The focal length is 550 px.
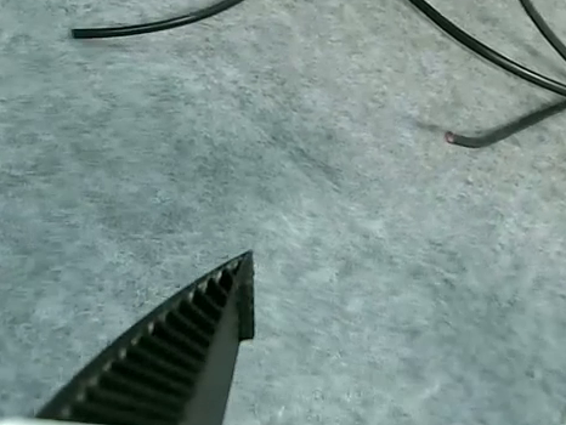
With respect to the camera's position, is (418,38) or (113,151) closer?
(113,151)

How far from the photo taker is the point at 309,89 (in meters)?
0.251

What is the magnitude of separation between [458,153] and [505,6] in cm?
10.5

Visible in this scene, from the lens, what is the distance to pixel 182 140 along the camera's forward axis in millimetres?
228

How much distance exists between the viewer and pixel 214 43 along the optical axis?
0.249 m

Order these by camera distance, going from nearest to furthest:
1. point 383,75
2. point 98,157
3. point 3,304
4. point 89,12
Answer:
point 3,304 → point 98,157 → point 89,12 → point 383,75

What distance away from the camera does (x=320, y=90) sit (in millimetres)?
252

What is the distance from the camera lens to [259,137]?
0.775ft

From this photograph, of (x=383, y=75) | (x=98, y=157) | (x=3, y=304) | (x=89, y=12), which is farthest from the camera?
(x=383, y=75)

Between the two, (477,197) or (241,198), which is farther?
(477,197)

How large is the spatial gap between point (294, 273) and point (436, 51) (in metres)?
0.142

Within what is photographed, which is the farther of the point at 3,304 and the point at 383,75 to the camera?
the point at 383,75

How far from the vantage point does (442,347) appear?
0.218 meters

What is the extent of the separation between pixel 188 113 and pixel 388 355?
5.03 inches

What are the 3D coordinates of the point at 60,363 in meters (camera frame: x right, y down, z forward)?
(-0.075, 0.051, 0.188)

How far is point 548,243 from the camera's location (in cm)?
24.7

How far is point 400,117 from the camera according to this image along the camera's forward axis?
256 millimetres

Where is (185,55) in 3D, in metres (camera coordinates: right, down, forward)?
(-0.044, -0.070, 0.244)

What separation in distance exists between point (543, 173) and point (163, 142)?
178 mm

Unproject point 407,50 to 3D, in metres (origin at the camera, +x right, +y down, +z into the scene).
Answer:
(0.063, -0.081, 0.272)

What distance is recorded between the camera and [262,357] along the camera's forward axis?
0.202m

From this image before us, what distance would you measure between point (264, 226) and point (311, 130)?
5.2 cm

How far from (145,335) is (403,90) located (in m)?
0.200
